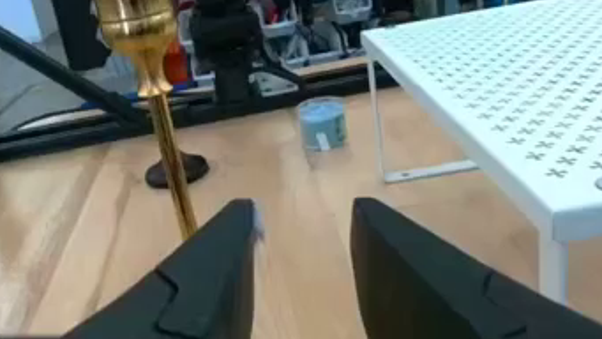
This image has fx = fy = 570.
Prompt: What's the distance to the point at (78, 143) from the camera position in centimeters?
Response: 74.4

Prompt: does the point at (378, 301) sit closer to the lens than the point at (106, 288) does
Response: yes

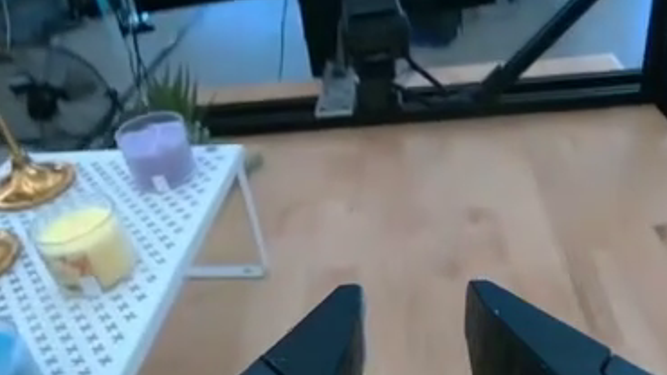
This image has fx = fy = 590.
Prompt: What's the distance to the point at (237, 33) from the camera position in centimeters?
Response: 298.9

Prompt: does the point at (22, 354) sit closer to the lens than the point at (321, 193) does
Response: yes

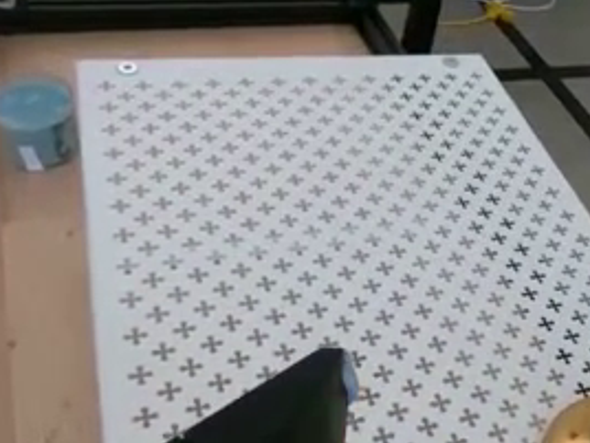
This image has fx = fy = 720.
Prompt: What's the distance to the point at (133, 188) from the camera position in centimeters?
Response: 30.7

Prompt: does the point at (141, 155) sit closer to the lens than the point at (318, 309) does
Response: no

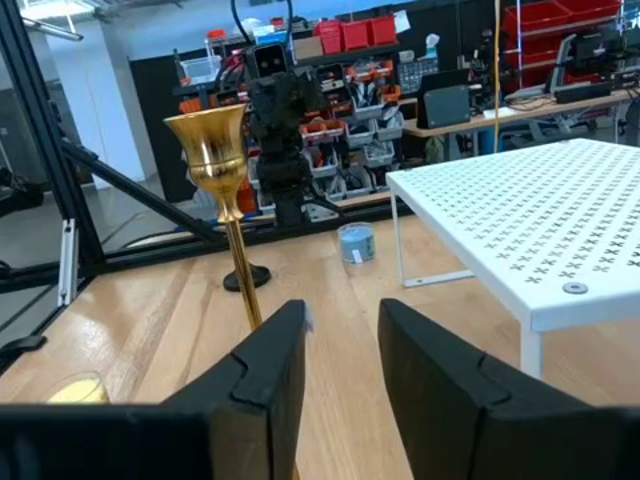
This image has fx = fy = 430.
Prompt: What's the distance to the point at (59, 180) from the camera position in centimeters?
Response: 69.3

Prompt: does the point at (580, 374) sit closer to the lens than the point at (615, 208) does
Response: no

